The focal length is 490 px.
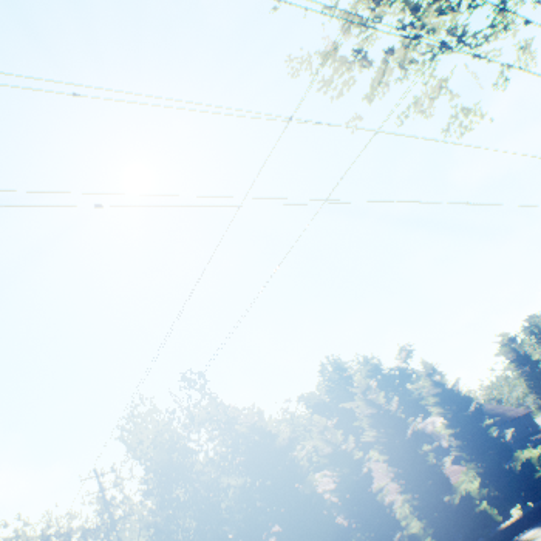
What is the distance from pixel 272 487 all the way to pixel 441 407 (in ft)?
50.6

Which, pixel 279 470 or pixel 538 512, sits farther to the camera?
pixel 538 512

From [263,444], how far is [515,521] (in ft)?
46.1

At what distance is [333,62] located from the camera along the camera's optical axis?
2043 centimetres

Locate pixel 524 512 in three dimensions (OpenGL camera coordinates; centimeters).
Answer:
(1313, -1291, -2660)

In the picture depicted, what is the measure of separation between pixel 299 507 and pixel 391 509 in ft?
15.0

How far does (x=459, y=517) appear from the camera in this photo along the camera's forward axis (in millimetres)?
24346

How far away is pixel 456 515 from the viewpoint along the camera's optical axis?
25257 mm

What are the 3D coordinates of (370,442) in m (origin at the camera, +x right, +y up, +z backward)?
(14.34, -25.99, -73.22)

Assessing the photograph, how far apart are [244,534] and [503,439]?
54.0 feet

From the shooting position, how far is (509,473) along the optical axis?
30025 mm

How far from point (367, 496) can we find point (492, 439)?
36.1 ft

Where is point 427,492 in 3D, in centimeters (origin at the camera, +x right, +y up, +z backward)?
(796, -1164, -2560)

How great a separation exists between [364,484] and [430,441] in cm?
4017

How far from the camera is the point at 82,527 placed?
41752 millimetres

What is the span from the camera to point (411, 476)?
26450 mm

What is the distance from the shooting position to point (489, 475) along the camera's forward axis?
100.0 feet

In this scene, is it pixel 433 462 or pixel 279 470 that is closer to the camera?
pixel 279 470

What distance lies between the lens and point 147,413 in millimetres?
23307

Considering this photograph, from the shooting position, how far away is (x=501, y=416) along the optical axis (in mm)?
69524
